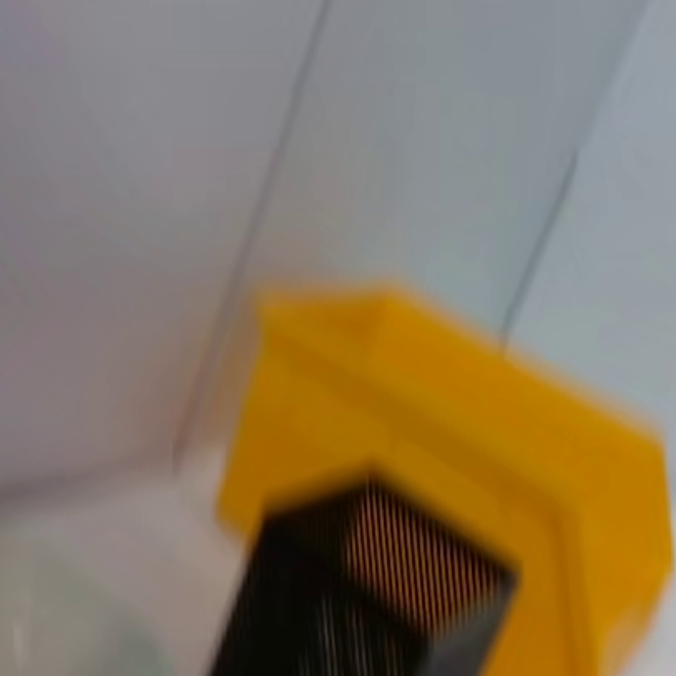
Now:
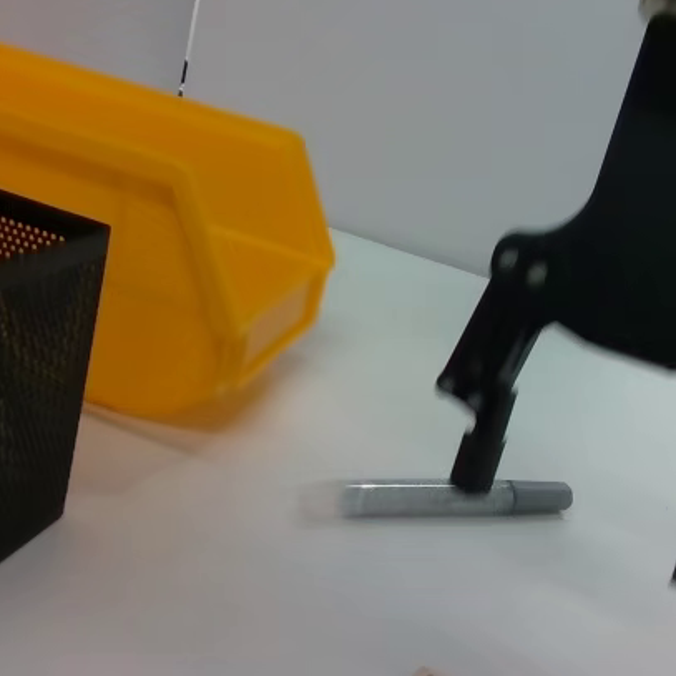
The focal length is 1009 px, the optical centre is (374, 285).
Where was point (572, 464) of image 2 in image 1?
out of view
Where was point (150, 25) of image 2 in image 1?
[503, 264]
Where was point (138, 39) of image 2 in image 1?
[491, 275]
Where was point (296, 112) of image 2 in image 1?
[622, 359]
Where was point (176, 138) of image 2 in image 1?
[540, 417]
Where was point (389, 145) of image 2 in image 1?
out of view
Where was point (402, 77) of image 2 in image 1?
out of view
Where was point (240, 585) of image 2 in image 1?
out of view
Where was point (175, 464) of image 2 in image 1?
out of view
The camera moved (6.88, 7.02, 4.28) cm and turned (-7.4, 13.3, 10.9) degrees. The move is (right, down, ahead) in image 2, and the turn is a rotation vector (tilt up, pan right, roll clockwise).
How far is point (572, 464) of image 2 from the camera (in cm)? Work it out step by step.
Match in image 1: out of view, so can't triangulate
Estimated depth ≈ 50.7 cm
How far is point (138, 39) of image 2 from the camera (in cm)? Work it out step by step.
Match in image 1: (491, 275)
Lens distortion: small
With the camera's turn undone = (491, 275) rotated by (7.4, -13.3, -10.9) degrees = (240, 144)
Shift in y = 144 − 39 = 105 px
Pixels from centre = 144 − 285 = -141 px
Depth = (focal length × move down − pixels from centre × move ahead) / shift = (1009 × 7.02 − (-141) × 4.28) / 105 = (7083.18 − (-603.48)) / 105 = 7686.66 / 105 = 73.2 cm
